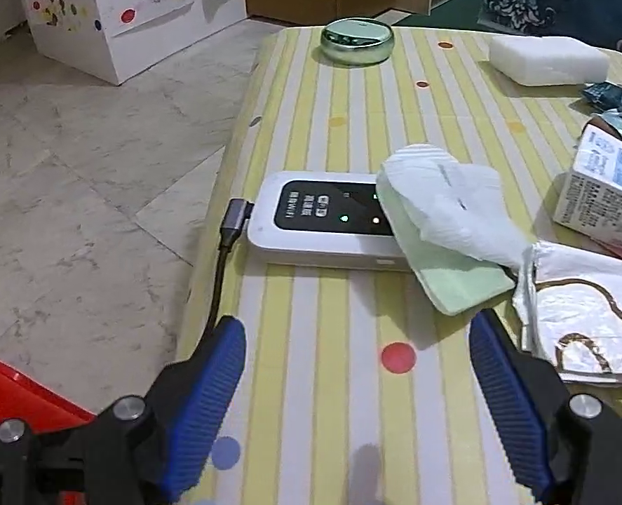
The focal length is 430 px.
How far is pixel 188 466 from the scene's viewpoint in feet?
0.250

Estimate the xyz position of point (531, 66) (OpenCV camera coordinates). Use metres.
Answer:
(0.182, -0.154, 0.302)

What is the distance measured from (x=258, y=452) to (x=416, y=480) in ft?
0.206

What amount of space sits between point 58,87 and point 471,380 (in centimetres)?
167.9

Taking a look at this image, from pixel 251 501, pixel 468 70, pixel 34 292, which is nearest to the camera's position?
pixel 251 501

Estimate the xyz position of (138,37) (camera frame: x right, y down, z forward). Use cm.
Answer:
(-58.4, -68.3, 121.0)

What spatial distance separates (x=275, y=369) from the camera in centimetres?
18.4

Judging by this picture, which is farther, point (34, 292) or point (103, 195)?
point (103, 195)

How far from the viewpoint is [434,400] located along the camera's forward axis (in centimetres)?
16.8

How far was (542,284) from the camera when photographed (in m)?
0.184

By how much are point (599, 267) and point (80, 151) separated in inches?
47.50

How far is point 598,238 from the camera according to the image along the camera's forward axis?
0.209 meters

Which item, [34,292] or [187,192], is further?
[187,192]

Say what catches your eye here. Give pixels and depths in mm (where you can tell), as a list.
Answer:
- green sheet [456,280]: 182 mm
- yellow striped table [351,403]: 172 mm
- cable [235,221]
- green round tin [356,40]: 346 mm
- crumpled white mask [449,200]: 187 mm
- white foam block [548,59]: 301 mm

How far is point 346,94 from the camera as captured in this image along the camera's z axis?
327mm

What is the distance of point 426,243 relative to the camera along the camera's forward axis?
18.6cm

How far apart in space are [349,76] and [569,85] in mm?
213

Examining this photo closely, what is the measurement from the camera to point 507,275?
0.633 feet
